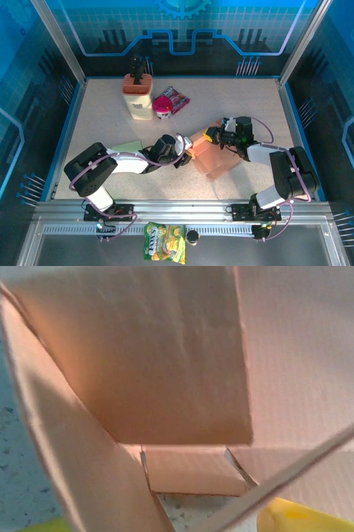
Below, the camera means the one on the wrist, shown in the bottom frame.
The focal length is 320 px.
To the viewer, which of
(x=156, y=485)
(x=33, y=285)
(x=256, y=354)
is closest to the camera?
(x=33, y=285)

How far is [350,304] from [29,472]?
0.20 meters

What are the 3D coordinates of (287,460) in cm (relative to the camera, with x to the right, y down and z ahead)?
(5.2, 2.9, 14.8)

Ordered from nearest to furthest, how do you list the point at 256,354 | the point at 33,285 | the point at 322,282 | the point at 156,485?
the point at 33,285 → the point at 156,485 → the point at 256,354 → the point at 322,282

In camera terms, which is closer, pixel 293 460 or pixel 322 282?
pixel 293 460

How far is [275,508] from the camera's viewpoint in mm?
79

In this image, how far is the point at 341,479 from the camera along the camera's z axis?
0.14m

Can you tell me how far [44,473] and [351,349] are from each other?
0.17m

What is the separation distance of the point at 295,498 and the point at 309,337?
0.09m

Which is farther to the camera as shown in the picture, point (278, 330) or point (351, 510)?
point (278, 330)

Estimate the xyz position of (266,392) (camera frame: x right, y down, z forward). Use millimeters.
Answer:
(47, -3, 164)

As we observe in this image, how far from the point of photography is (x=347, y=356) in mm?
176

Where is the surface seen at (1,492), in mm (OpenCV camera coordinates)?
(-74, 39, 138)

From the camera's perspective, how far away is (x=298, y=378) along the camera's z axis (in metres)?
0.17

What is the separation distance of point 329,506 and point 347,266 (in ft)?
0.53

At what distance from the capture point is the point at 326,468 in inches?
5.76

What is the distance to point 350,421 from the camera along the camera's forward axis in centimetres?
15.8

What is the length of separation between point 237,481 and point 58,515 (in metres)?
0.08

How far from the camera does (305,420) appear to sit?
15.7cm

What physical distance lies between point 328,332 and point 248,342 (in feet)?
0.17

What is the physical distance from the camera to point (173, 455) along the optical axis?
143 millimetres

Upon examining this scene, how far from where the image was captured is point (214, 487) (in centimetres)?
13.9

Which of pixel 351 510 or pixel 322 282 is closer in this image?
pixel 351 510
